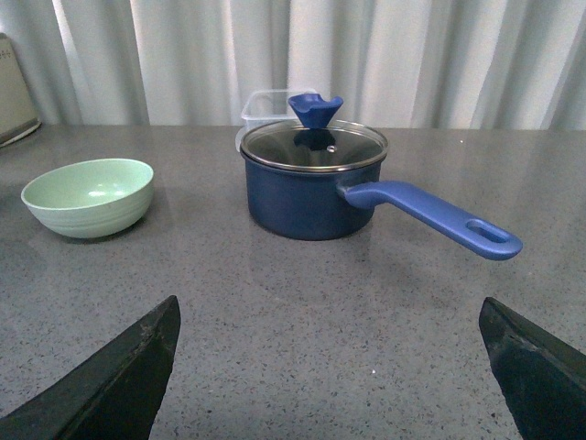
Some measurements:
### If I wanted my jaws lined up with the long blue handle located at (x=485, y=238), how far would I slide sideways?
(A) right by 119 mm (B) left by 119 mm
(A)

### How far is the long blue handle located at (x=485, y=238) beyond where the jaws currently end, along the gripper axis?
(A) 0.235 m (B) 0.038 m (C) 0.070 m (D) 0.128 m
(D)

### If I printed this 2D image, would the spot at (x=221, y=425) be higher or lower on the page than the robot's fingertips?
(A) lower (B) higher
(A)

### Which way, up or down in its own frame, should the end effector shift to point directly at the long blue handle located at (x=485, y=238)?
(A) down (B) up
(A)

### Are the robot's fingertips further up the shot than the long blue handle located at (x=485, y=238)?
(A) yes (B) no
(B)

